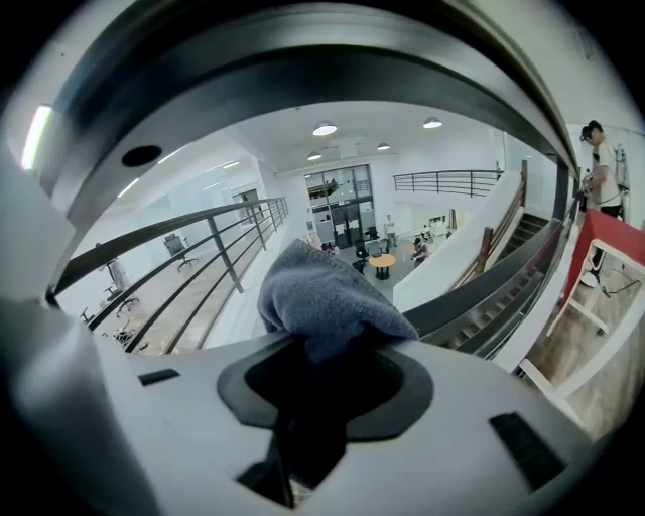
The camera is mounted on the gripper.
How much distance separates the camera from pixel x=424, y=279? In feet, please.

7 ft, roughly.

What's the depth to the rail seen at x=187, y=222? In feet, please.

That's 3 ft.

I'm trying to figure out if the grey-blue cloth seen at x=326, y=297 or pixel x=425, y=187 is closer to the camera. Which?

Pretty sure it's the grey-blue cloth seen at x=326, y=297.

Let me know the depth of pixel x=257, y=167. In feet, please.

Pixel x=257, y=167 sits about 13 ft away.

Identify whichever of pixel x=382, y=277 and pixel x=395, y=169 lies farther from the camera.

That would be pixel x=395, y=169.

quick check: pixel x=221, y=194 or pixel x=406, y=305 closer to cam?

Pixel x=406, y=305.

